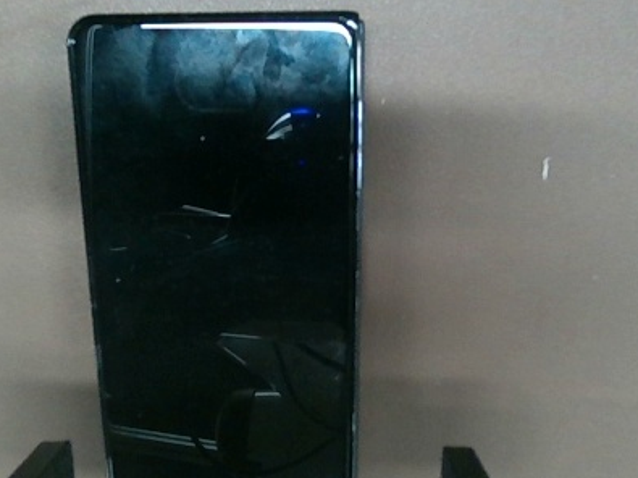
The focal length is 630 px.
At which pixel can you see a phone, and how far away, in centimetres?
[222, 281], 16.1 cm
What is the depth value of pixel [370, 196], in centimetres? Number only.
16.9
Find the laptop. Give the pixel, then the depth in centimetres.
not in this picture
